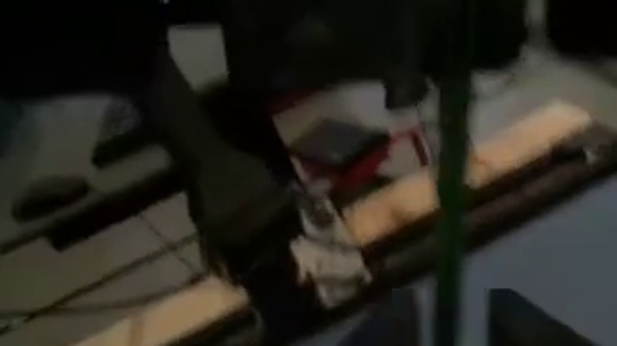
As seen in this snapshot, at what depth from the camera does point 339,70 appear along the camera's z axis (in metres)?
0.117

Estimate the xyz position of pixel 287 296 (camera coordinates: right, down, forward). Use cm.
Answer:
(-1.8, 11.3, 57.4)

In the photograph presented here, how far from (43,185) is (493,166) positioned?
2.222ft

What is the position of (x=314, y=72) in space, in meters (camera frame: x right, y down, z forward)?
(0.002, -0.020, 0.126)

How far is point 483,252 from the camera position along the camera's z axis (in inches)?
22.66

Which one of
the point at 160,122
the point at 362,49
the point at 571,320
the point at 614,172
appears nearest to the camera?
the point at 362,49

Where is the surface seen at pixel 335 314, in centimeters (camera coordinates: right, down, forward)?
(2.6, 13.1, 57.9)

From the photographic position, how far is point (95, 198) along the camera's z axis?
0.962 m

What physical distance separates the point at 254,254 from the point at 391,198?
22.2cm

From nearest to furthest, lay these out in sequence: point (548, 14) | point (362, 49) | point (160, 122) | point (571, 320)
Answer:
1. point (362, 49)
2. point (548, 14)
3. point (571, 320)
4. point (160, 122)

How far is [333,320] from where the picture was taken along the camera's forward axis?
0.579 meters

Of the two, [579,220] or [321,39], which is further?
[579,220]

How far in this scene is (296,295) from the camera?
1.888 feet

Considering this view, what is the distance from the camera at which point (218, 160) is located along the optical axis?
52.7 centimetres

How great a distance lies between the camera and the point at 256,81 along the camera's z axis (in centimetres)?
14.6

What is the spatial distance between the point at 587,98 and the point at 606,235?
2.097 meters

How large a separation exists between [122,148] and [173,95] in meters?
0.576

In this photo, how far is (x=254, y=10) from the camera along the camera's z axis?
142 millimetres

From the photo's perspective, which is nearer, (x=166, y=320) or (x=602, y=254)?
(x=602, y=254)

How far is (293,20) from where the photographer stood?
128 millimetres

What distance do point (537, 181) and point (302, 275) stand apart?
25.5 centimetres

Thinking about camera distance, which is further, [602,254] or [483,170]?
[483,170]

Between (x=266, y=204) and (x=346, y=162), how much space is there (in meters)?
1.379
